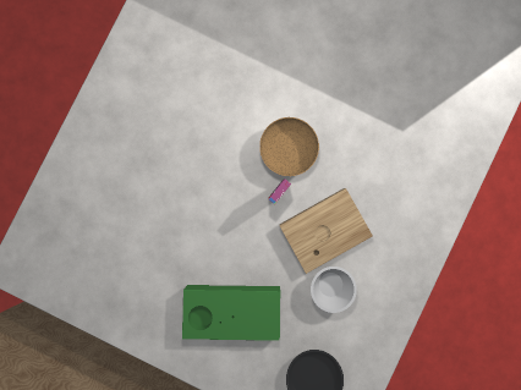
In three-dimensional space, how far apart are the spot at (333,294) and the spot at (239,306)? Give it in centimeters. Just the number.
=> 18.0
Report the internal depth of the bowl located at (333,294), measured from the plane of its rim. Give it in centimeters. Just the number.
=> 2.8
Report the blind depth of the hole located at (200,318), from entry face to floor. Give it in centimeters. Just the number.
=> 1.7
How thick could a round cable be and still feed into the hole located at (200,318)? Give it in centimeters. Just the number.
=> 4.5
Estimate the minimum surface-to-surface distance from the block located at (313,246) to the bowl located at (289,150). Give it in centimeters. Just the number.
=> 6.5
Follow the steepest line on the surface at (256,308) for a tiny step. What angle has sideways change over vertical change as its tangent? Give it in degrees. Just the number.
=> 90
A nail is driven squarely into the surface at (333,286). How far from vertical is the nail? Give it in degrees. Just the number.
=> 0
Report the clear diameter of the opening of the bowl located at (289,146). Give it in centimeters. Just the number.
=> 10.7
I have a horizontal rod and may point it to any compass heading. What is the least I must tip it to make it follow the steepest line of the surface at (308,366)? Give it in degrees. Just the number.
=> 0
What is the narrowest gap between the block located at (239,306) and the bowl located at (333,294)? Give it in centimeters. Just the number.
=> 5.5
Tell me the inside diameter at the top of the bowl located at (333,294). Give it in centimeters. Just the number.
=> 7.4
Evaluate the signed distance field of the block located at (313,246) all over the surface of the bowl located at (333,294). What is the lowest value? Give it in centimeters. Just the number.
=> 0.7
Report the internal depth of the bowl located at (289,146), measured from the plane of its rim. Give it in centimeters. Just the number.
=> 3.1
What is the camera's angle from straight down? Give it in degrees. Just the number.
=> 3
